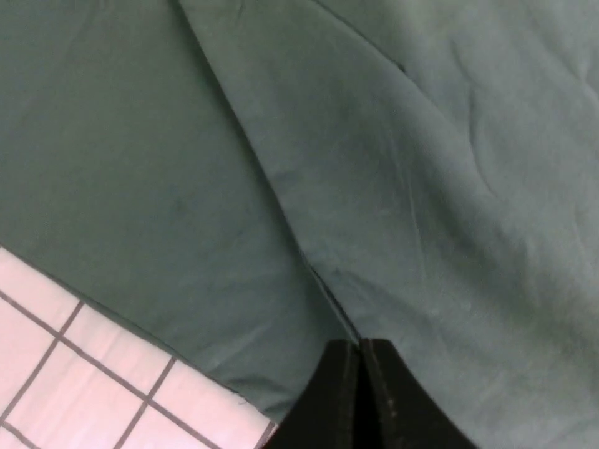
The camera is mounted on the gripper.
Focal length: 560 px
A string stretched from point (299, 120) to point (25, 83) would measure 13.2 cm.
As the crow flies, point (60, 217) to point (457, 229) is 17.2 cm.
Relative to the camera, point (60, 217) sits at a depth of 25.8 cm.
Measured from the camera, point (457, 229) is 22.7 cm away.
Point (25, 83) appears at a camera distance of 27.6 cm.
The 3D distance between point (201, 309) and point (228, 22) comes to 13.2 cm.
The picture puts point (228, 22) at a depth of 26.6 cm.
